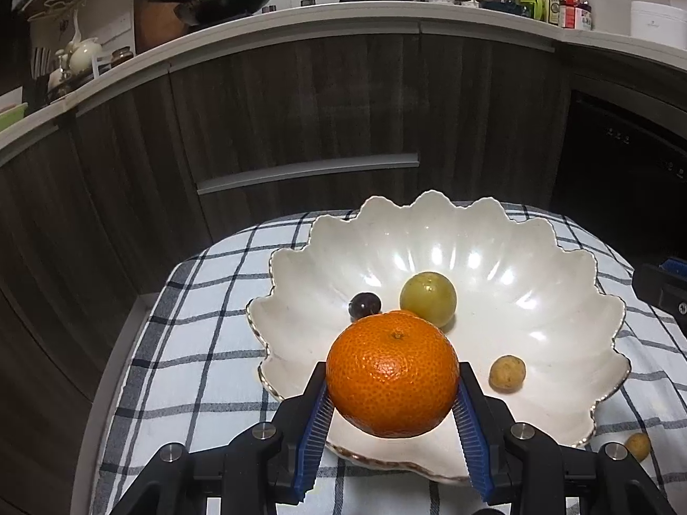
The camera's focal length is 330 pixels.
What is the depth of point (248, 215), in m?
0.787
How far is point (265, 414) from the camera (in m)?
0.217
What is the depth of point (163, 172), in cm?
64.8
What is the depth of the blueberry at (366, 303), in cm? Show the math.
Real size ≈ 2.7 cm
Opposite edges: (349, 309), (379, 300)
Apparent size = √((379 - 349)² + (309 - 300)²) = 31 px
Distance from the camera = focal length × real size / apparent size = 330 × 2.7 / 31 = 28.7 cm
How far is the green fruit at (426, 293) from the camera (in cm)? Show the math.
Real size ≈ 4.5 cm
Opposite edges: (405, 283), (455, 308)
Apparent size = √((455 - 405)² + (308 - 283)²) = 56 px
Distance from the camera = focal length × real size / apparent size = 330 × 4.5 / 56 = 26.5 cm
